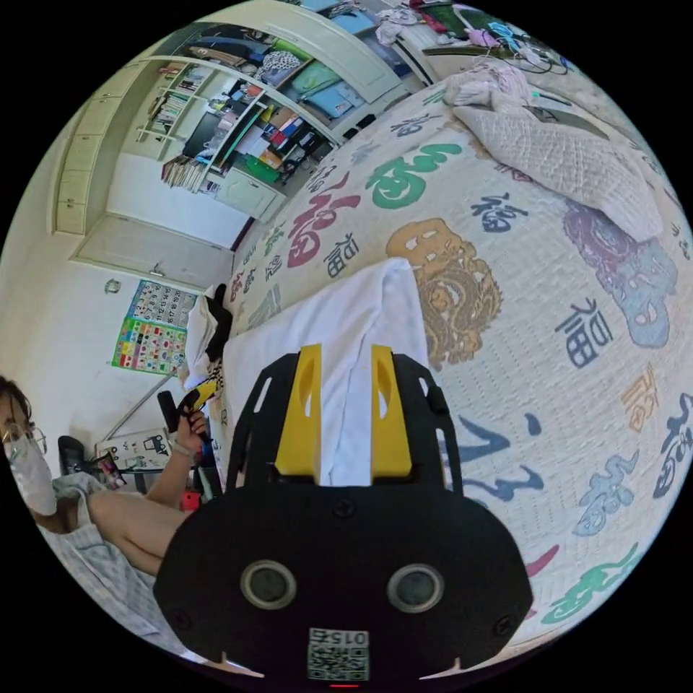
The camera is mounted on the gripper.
Is it the surface at 473,386 or the surface at 177,316 that's farther from the camera?
Answer: surface at 177,316
What's farther from the viewpoint: the surface at 465,303 or the surface at 244,310?
Answer: surface at 244,310
Tell me which of the surface at 294,434 and the surface at 336,342 sits nearer to the lens.
Answer: surface at 294,434
What's the camera depth reading for the surface at 216,256, in millimeters? Leave out the unit.
Answer: 2534
Distance of the surface at 216,256 relative to the surface at 294,434, in millimeters? Leave out the unit.
Answer: 3512
how far away is the surface at 177,316 from the surface at 244,310
Measure in millimeters. Leave out the unit.
Answer: 2001
Can you measure the surface at 473,386 to the surface at 336,342, in millimeters? Leave out the unit.
Answer: 182
